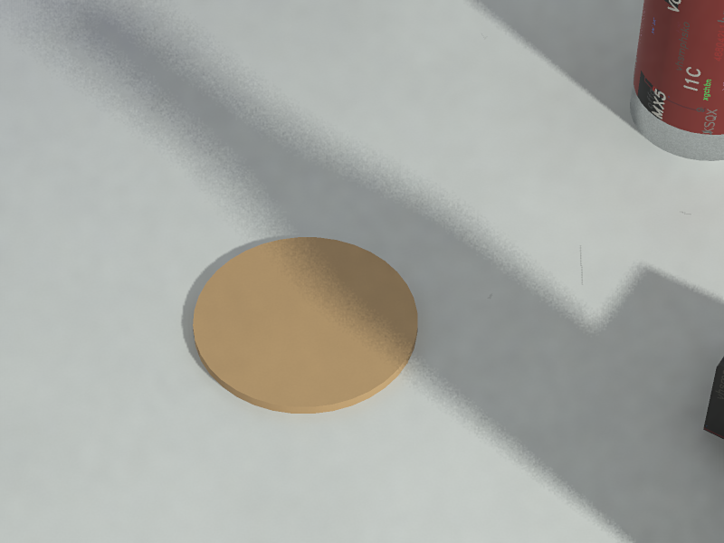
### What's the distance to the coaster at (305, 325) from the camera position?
Roughly 75.8 cm.

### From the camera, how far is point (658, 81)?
Roughly 80.7 cm.

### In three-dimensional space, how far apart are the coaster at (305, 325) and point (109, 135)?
Best guess: 13.7 cm.

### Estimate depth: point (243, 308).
That's 76.4 cm.

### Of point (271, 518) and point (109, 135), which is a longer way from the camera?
The more distant is point (109, 135).

